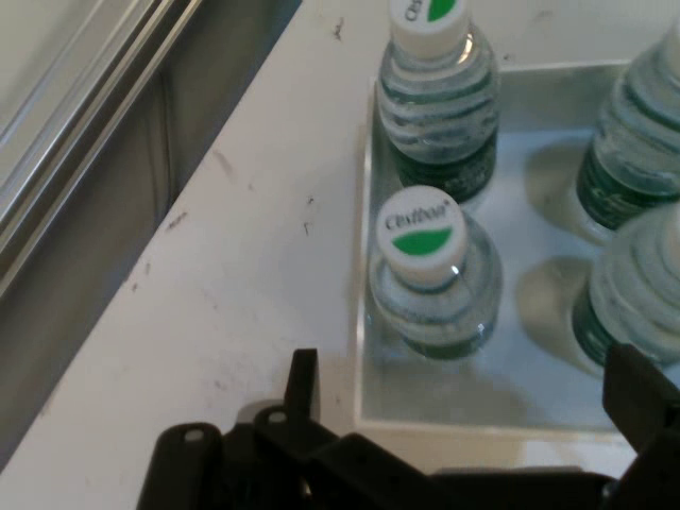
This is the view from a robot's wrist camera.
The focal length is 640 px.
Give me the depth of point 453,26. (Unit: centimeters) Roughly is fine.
Close to 25 centimeters.
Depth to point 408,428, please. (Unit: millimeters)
Roughly 317 millimeters.
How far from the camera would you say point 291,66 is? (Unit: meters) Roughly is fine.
Depth: 0.48 meters.
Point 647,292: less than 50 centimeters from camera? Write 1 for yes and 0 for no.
1
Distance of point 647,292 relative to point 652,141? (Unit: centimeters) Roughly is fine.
Approximately 7 centimeters.
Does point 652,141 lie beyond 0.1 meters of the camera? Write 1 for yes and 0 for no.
1
